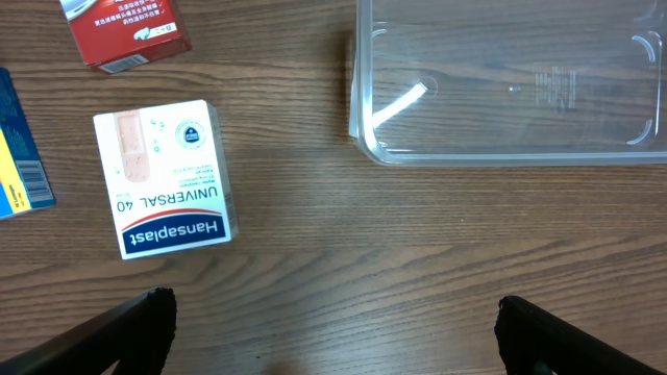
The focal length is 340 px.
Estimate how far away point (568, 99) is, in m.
0.312
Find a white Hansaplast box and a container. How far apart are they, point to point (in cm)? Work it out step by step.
White Hansaplast box: at (158, 141), depth ≈ 24.5 cm
Container: at (508, 82), depth ≈ 30.5 cm
Gap in the image plane ≈ 29.1 cm
Depth gap = 30.5 - 24.5 = 6.0 cm
Straight-line distance = √(gap in the image plane² + depth gap²) = √(29.1² + 6.0²) = 29.7 cm
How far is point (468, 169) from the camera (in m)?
0.307
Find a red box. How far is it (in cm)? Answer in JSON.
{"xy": [128, 32], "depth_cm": 24.3}
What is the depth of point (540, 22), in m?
0.304
